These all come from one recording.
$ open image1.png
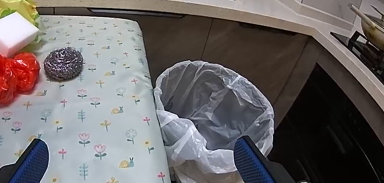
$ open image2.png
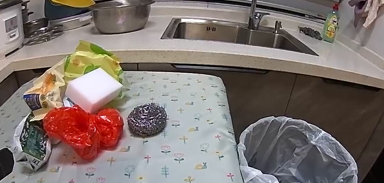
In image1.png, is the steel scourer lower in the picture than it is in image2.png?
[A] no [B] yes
[A]
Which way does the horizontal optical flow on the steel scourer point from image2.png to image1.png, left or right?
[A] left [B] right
[A]
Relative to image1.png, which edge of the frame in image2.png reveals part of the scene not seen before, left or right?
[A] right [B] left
[B]
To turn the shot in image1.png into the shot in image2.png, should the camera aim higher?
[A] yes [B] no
[A]
